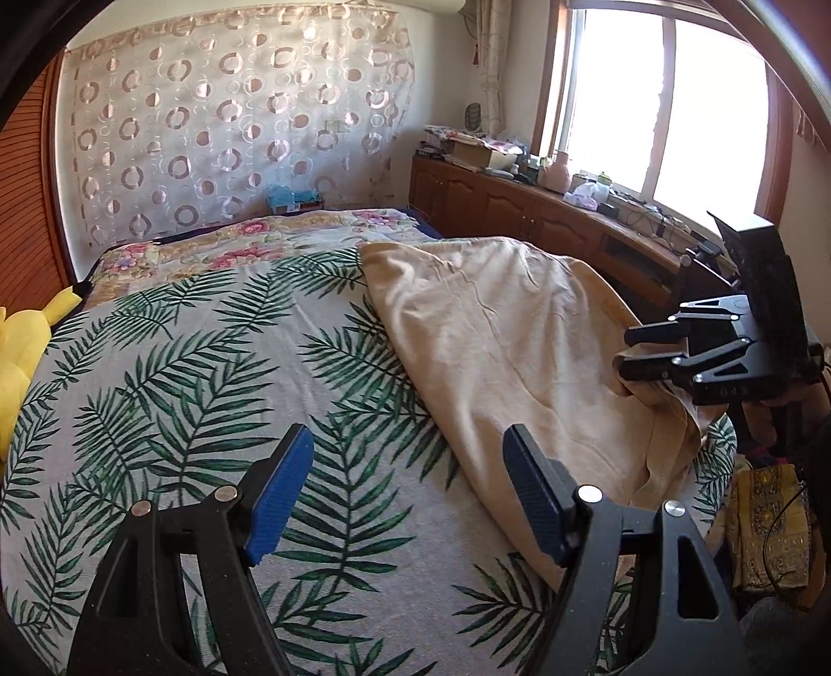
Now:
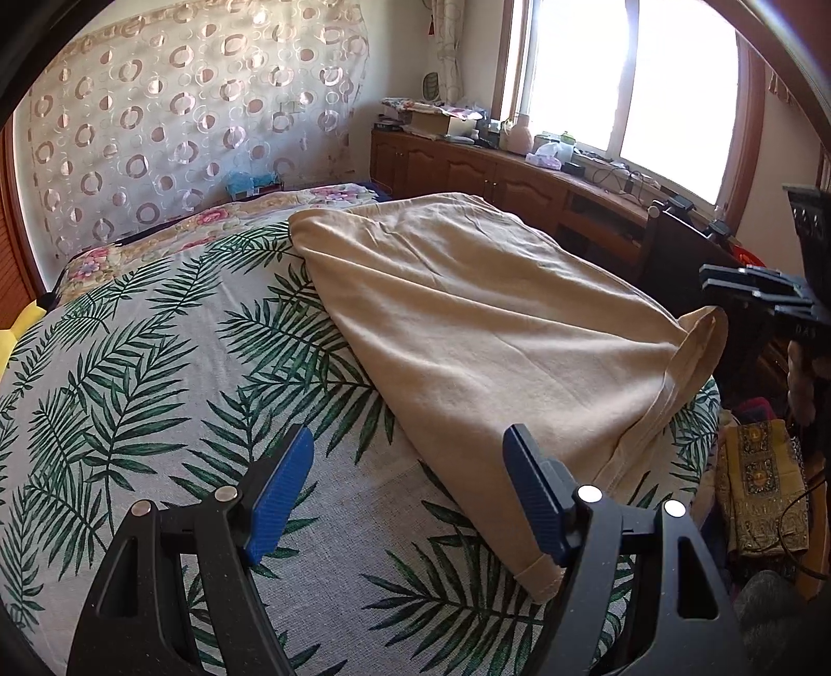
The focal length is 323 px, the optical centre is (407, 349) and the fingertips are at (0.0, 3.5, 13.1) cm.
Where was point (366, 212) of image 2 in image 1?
[433, 250]
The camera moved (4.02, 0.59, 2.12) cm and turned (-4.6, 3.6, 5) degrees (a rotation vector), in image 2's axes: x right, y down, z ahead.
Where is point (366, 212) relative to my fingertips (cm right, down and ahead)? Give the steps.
In image 1: (433, 250)
Lens distortion: too large to triangulate
Estimated depth ≈ 32.1 cm
Right of the camera ≈ -4.4 cm
Down from the camera ≈ -14.6 cm
Offset = (right, down, depth) − fingertips = (-4.4, -14.6, 32.1) − (0.0, 3.5, 13.1) = (-4.4, -18.1, 19.0) cm
Between the fingers? no
